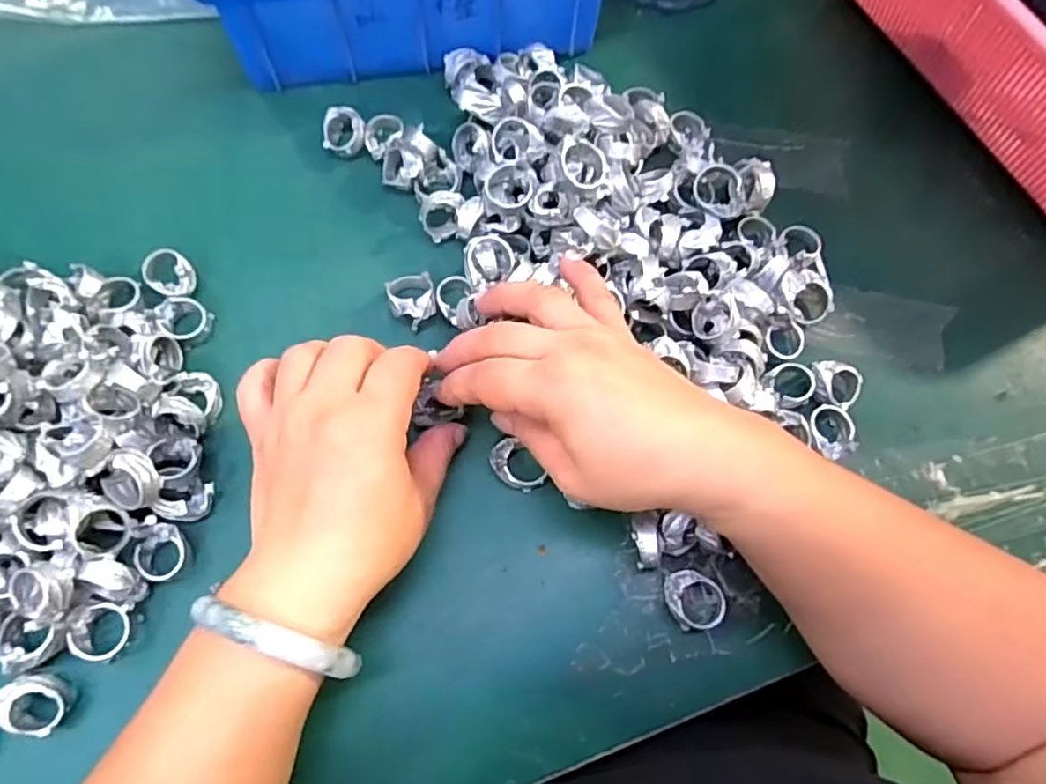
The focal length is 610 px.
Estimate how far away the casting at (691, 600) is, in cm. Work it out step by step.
Opposite edges: (663, 600), (727, 600)
True size ~ 3.1 cm
Apparent size = 727 - 663 = 64 px
Depth = focal length * true size / apparent size = 610 * 3.1 / 64 = 29.5 cm
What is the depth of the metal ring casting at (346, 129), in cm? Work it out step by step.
Opposite edges: (343, 106), (343, 158)
True size ~ 3.1 cm
Apparent size = 158 - 106 = 52 px
Depth = focal length * true size / apparent size = 610 * 3.1 / 52 = 36.4 cm
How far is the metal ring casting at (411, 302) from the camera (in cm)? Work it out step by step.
Opposite edges: (413, 274), (413, 331)
True size ~ 3.1 cm
Apparent size = 331 - 274 = 57 px
Depth = focal length * true size / apparent size = 610 * 3.1 / 57 = 33.2 cm
